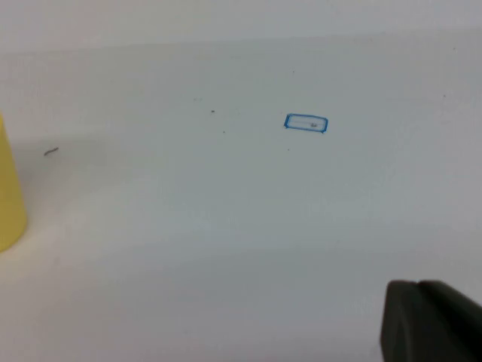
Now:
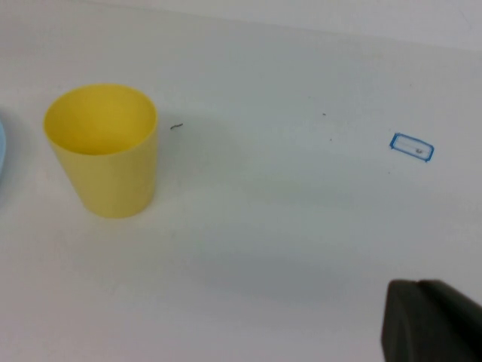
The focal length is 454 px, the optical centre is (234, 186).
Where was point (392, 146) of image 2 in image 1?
[286, 126]
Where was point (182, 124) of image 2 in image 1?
[57, 148]
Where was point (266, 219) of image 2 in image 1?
[163, 221]
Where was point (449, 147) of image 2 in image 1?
[342, 116]
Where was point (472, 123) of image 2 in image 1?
[359, 92]
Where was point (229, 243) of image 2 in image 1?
[122, 255]
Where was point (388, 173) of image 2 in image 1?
[287, 150]
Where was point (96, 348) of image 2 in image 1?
out of view
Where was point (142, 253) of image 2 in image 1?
[15, 291]
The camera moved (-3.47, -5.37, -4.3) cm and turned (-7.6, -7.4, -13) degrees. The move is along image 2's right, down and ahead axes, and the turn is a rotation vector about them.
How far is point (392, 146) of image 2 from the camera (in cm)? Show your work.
In image 1: (286, 126)
Lens distortion: small
With the camera's turn undone = (286, 126) rotated by (7.6, 7.4, 13) degrees = (368, 82)
Shift in y = 82 - 146 = -64 px
Pixels from centre = 82 - 186 = -104 px
Depth = (focal length * move down - pixels from centre * move ahead) / shift = (454 * (-5.37) - (-104) * (-4.3)) / (-64) = (-2437.98 - 447.2) / (-64) = -2885.18 / (-64) = 45.1 cm
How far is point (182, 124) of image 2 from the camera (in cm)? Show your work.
In image 1: (57, 148)
Lens distortion: small
With the camera's turn undone = (57, 148) rotated by (7.6, 7.4, 13) degrees = (137, 57)
Shift in y = 57 - 124 = -67 px
Pixels from centre = 57 - 186 = -129 px
Depth = (focal length * move down - pixels from centre * move ahead) / shift = (454 * (-5.37) - (-129) * (-4.3)) / (-67) = (-2437.98 - 554.7) / (-67) = -2992.68 / (-67) = 44.7 cm
